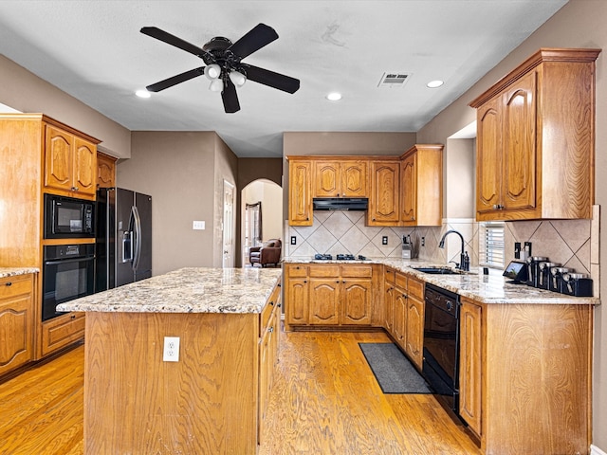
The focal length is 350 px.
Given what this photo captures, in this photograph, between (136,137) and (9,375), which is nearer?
(9,375)

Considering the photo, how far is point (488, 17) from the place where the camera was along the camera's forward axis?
7.43 ft

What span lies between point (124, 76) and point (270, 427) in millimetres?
3132

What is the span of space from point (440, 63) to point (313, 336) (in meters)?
3.04

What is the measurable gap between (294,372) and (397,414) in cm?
97

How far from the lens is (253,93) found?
11.6 feet

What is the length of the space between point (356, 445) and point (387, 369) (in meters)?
1.19

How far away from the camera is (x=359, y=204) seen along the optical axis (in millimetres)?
4508

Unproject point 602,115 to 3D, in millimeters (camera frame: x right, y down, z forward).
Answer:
(1577, -592, 1854)

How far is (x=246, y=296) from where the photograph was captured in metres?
1.86

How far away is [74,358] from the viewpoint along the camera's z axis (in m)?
3.29

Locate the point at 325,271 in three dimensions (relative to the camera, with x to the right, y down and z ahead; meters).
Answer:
(0.27, 0.53, 4.21)

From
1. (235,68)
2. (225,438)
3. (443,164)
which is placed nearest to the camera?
(225,438)

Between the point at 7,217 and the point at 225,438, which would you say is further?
the point at 7,217

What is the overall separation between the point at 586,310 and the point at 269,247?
826cm

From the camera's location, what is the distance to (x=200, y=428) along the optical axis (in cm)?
169

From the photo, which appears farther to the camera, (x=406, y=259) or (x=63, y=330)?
(x=406, y=259)

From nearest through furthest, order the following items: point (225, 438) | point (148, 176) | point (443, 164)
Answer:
1. point (225, 438)
2. point (443, 164)
3. point (148, 176)

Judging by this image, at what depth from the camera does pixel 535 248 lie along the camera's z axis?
7.79 ft

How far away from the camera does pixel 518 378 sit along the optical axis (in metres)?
1.89

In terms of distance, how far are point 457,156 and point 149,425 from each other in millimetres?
3634

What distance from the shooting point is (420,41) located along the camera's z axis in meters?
2.57

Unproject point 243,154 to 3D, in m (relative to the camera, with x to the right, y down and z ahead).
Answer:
(-1.14, -1.39, 6.63)
